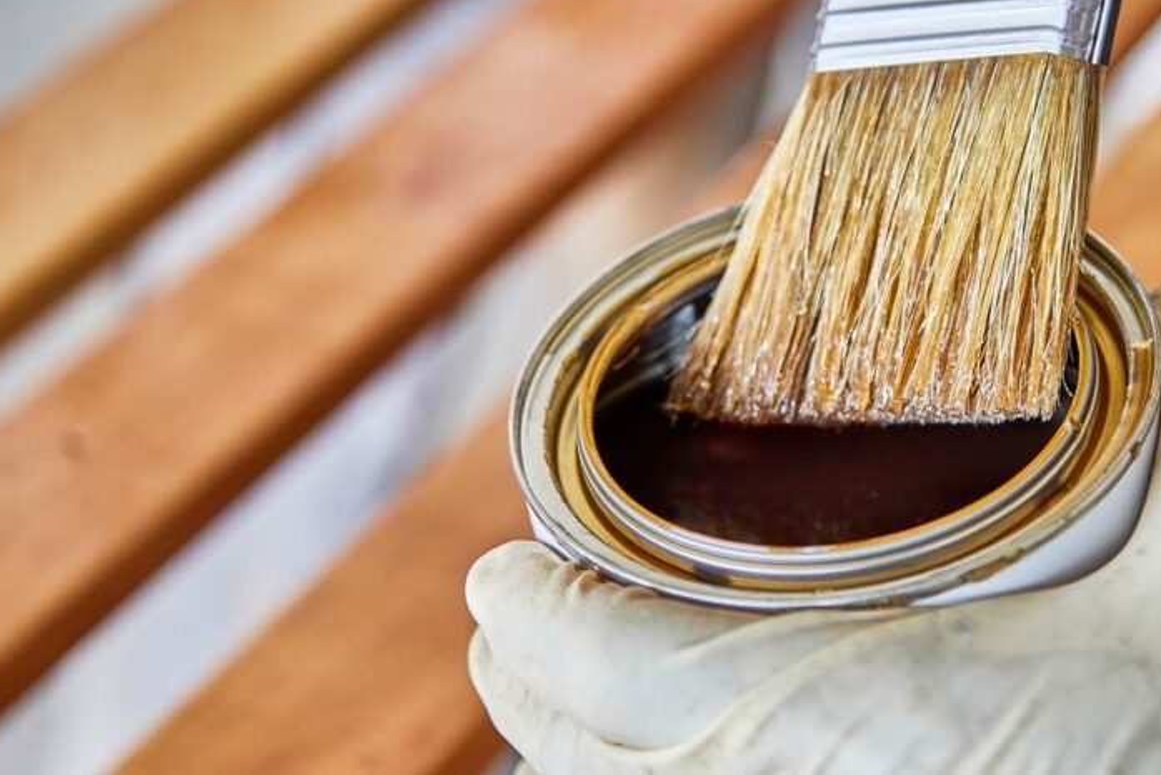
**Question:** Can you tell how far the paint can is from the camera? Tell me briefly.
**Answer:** Estimated at 0.447m.

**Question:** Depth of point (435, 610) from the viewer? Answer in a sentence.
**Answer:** I'd say 0.580m.

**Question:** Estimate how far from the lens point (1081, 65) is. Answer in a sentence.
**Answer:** The camera is 0.427m from point (1081, 65).

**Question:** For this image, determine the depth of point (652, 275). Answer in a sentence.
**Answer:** The camera is 0.454m from point (652, 275).

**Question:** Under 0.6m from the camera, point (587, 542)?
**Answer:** Yep

